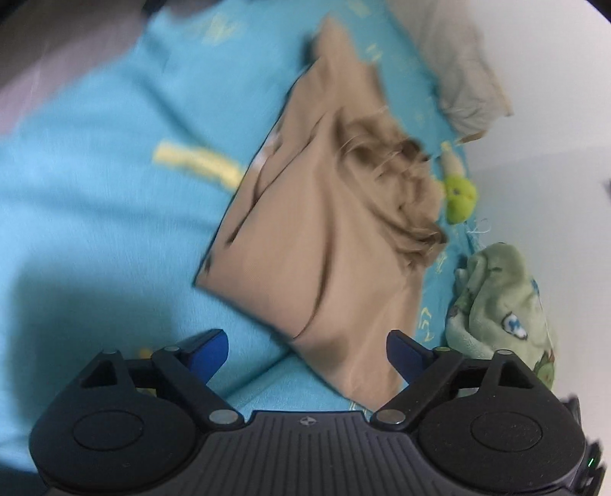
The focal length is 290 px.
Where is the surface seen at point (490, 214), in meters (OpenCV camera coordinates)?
(0.869, -0.250, 1.154)

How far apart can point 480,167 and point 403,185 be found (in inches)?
47.88

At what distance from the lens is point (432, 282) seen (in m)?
0.531

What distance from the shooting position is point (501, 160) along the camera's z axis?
114.9cm

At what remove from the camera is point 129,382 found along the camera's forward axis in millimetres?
68

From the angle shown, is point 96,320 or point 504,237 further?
point 504,237

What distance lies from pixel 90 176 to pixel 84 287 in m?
0.058

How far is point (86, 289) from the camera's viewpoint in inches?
4.25

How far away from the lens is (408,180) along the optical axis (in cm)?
38.7

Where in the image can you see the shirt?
(325,237)

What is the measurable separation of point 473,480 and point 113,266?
0.524ft

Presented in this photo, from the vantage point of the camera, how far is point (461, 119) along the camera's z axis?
0.938 m

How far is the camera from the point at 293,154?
0.234 m

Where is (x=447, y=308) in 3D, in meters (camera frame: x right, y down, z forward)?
(0.318, 0.095, 0.595)

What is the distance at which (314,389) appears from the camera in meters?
0.215

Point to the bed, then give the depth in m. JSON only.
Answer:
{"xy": [96, 214], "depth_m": 0.113}

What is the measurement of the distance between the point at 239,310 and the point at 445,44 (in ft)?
3.827

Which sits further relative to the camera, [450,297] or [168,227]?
[450,297]

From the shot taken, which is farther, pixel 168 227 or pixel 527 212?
pixel 527 212
